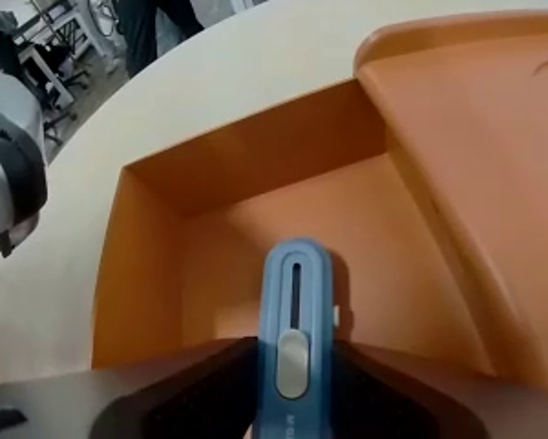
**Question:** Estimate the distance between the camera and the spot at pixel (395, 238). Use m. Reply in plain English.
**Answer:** I'd estimate 0.127 m.

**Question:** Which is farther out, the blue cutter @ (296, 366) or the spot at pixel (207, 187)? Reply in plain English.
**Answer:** the spot at pixel (207, 187)

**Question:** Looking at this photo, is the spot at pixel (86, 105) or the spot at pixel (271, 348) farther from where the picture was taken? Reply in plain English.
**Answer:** The spot at pixel (86, 105) is further.

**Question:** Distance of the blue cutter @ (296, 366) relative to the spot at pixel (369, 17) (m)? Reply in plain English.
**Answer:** Just about 0.374 m.

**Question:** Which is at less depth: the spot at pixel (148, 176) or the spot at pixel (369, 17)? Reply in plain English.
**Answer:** The spot at pixel (148, 176) is closest.

